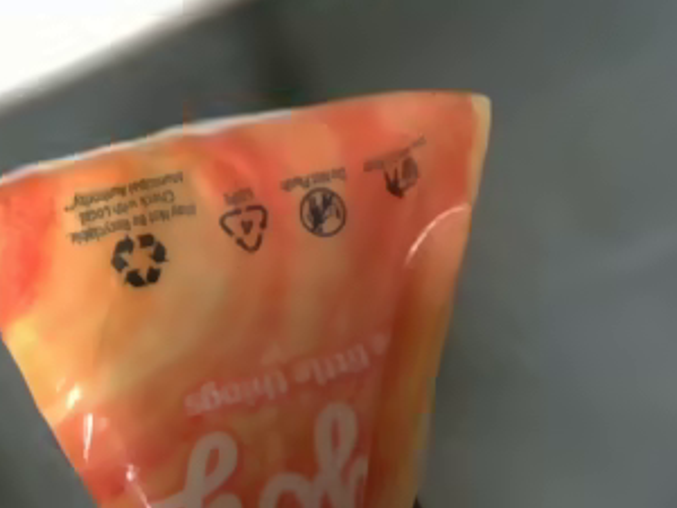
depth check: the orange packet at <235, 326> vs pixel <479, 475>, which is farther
pixel <479, 475>
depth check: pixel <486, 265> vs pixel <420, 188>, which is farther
pixel <486, 265>
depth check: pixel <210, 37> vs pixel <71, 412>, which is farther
pixel <210, 37>
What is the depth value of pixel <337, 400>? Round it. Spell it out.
three inches
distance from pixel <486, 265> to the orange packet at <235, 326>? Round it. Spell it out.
three inches
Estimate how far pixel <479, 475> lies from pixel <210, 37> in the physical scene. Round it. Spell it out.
three inches
